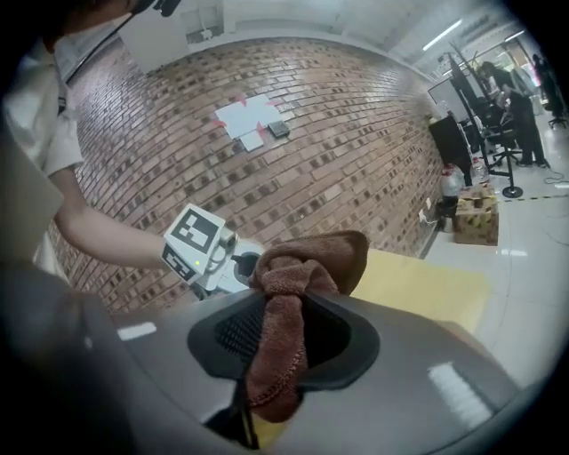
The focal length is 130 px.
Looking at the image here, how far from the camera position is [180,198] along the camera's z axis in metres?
0.52

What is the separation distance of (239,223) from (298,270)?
52.2cm

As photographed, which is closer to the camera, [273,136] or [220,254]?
[220,254]

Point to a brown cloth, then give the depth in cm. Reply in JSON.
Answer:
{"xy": [308, 259], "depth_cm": 11.4}

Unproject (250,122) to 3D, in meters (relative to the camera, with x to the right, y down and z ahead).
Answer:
(-0.175, -0.511, 0.580)

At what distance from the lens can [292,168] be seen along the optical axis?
0.63m

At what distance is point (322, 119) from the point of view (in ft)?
2.20

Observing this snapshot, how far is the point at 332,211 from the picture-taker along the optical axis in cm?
67.8

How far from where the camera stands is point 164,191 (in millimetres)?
497

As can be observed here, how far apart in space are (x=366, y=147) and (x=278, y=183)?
0.67 m

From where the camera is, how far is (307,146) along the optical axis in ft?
2.12

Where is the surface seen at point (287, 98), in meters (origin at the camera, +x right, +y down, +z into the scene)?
(0.017, -0.732, 0.623)

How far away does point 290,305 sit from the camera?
9.0cm

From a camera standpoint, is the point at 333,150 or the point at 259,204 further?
the point at 333,150

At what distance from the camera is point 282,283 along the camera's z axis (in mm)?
97

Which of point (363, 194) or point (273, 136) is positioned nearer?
point (273, 136)

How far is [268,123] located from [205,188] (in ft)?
1.49

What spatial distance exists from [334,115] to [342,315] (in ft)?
3.31
